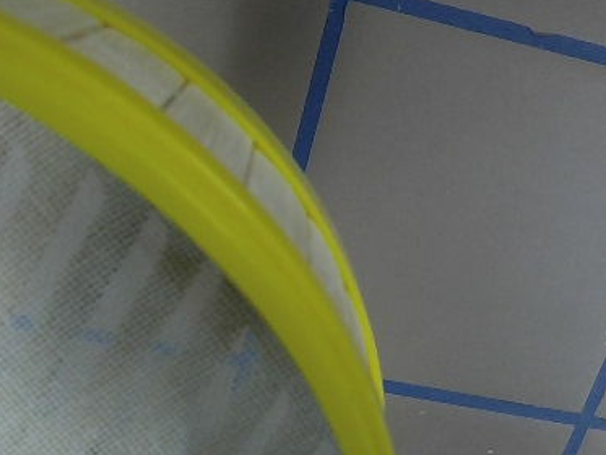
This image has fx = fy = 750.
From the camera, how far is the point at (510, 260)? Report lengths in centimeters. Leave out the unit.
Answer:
46.7
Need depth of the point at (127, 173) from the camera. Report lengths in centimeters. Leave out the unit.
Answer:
10.1
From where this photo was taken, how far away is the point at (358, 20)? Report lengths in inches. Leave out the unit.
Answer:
16.2
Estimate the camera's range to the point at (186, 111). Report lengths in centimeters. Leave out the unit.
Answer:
11.8
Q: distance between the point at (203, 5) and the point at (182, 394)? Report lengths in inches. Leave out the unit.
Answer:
11.5
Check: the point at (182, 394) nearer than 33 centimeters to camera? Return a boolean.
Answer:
true
